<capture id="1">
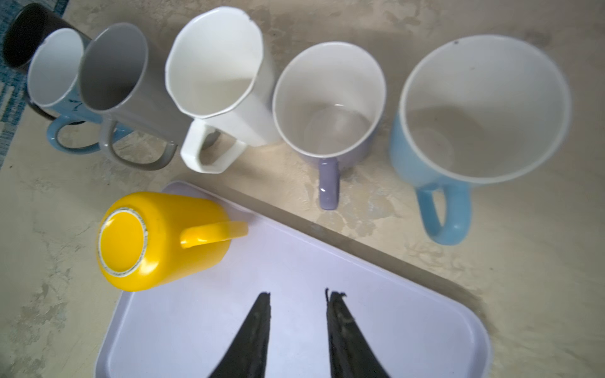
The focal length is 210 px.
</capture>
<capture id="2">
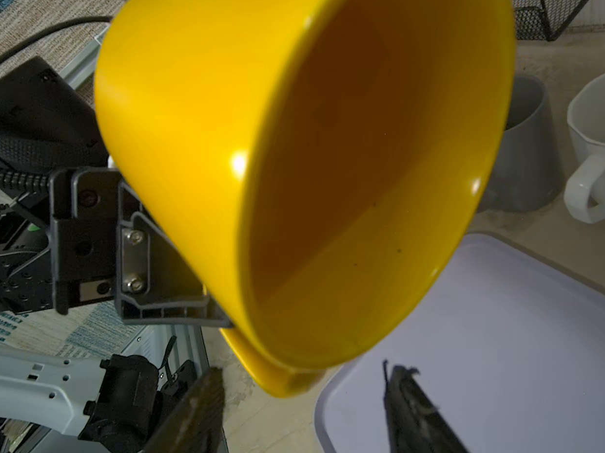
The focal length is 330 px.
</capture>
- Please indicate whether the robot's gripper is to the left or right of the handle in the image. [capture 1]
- Right.
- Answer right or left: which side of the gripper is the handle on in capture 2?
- Right.
